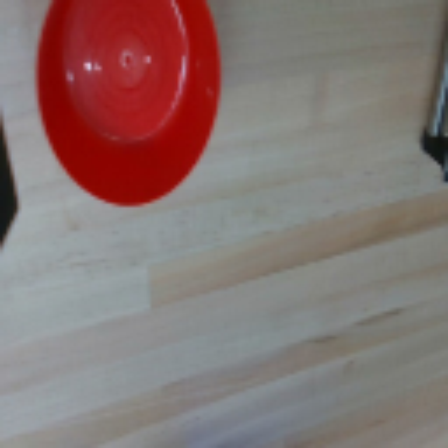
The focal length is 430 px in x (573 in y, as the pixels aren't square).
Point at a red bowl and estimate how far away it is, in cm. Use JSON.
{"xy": [127, 92], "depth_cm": 32.1}
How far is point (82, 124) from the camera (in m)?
0.311
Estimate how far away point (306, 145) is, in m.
0.397
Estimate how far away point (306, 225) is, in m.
0.431
